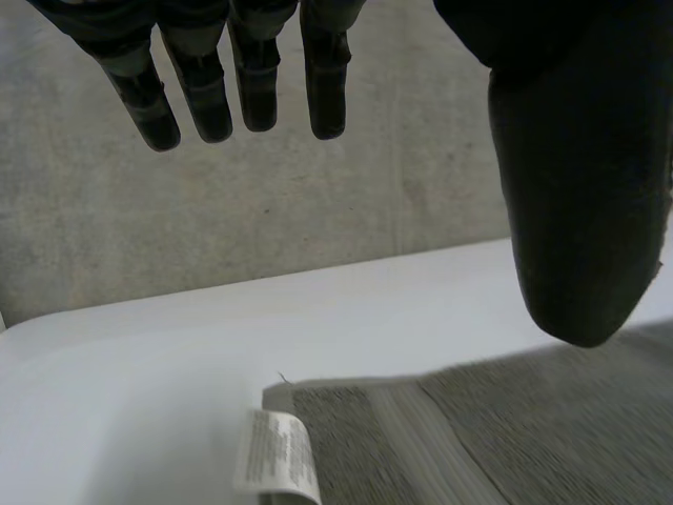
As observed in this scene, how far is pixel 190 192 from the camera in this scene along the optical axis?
1.879 feet

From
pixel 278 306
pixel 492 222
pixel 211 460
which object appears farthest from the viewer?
pixel 492 222

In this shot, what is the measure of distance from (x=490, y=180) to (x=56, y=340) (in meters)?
0.660

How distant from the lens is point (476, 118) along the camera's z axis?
0.674 meters

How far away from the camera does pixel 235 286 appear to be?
0.587 m

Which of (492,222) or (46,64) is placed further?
(492,222)

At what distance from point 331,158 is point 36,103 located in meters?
0.381

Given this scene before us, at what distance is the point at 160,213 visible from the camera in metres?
0.567

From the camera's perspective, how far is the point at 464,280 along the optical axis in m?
0.533

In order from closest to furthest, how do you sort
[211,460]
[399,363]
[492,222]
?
[211,460]
[399,363]
[492,222]

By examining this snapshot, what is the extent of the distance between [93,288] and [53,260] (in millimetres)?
61

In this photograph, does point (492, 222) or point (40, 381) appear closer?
point (40, 381)

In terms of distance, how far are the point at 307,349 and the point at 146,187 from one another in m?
0.346

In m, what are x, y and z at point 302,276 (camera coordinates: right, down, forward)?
(-0.052, 0.030, 0.615)

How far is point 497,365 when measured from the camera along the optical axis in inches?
12.60

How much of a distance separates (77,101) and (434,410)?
54.4cm

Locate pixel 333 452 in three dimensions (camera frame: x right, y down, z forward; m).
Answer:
(-0.002, 0.115, 0.240)

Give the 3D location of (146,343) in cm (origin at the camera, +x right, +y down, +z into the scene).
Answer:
(-18.1, 8.3, 38.9)

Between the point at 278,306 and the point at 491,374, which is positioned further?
the point at 278,306

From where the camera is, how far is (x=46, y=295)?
0.549 m

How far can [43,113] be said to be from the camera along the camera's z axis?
1.654ft

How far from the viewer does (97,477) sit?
232 mm

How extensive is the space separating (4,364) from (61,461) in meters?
0.203
